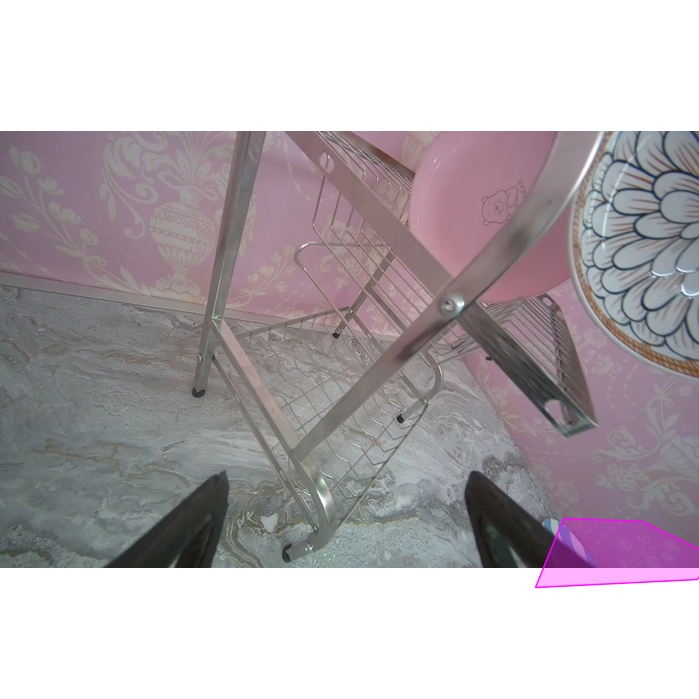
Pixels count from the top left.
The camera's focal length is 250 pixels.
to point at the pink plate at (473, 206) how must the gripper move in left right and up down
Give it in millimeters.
Right by 146mm; up by 94mm
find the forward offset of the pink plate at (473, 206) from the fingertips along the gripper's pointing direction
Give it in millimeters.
248mm
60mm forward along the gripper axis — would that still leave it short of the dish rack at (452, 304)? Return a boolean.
False
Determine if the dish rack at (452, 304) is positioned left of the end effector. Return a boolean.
False
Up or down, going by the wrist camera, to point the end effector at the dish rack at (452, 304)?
Up
